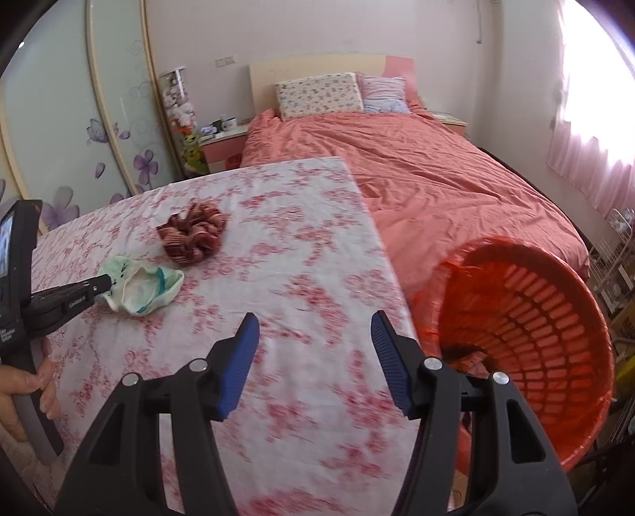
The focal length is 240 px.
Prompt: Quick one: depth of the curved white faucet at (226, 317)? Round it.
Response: The camera can't see the curved white faucet from here.

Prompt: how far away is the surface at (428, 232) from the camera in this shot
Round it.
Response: about 60 centimeters

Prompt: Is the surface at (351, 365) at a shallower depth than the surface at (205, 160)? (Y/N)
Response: Y

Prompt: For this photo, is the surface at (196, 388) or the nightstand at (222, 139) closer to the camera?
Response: the surface at (196, 388)

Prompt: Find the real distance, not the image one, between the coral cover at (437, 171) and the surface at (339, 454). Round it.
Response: about 107 centimeters

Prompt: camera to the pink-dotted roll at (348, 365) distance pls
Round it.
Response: There isn't a pink-dotted roll in this view.

